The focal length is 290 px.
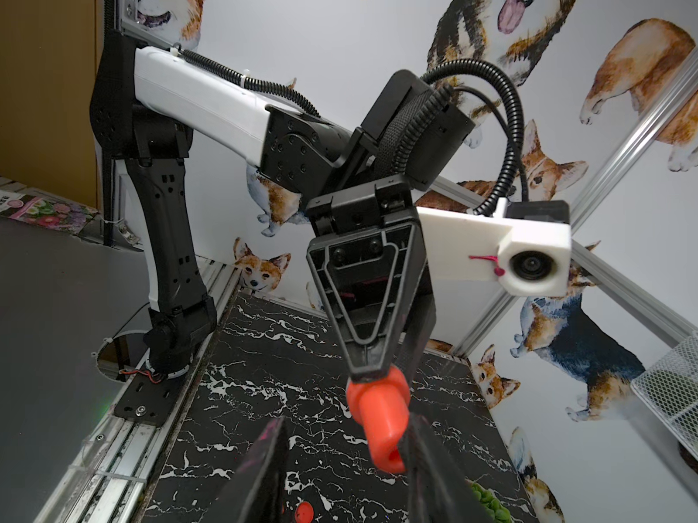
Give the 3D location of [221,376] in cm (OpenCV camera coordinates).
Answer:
(-23.3, 19.6, 52.9)

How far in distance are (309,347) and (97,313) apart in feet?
1.317

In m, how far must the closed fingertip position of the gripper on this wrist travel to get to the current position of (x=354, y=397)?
0.023

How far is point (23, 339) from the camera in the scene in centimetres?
43.5

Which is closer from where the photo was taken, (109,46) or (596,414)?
(109,46)

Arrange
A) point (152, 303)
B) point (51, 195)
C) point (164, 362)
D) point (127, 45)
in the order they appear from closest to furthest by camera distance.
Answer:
point (127, 45), point (152, 303), point (164, 362), point (51, 195)

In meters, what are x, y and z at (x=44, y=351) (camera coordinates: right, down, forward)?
(-0.458, 0.127, 0.435)

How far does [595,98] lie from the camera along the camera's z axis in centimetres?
60.1

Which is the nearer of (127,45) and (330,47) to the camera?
(127,45)

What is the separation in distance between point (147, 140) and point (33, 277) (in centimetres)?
40.5

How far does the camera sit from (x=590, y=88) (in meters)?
0.591

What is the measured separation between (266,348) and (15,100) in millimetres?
700

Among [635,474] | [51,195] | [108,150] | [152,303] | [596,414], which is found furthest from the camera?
[51,195]

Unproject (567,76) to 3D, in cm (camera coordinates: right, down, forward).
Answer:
(42.9, -33.8, 58.0)

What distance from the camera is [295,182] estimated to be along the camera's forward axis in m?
0.254

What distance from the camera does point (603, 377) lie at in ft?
1.886

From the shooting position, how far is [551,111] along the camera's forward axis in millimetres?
609

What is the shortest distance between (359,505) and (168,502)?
27.4cm

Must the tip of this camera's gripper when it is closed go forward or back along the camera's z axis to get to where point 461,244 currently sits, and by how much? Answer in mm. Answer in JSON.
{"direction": "forward", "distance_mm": 79}

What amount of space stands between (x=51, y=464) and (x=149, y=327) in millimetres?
222

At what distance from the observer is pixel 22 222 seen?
598 millimetres

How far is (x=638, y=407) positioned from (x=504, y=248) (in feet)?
1.990

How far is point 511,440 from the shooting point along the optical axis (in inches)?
28.02

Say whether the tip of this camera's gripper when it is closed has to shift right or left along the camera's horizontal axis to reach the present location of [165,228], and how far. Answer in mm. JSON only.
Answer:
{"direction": "left", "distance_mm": 238}

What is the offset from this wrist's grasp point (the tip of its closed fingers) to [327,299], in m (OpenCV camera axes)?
(-0.011, -0.034, 0.054)

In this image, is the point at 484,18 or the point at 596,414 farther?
the point at 596,414

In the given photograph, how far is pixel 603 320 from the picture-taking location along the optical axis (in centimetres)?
60.6
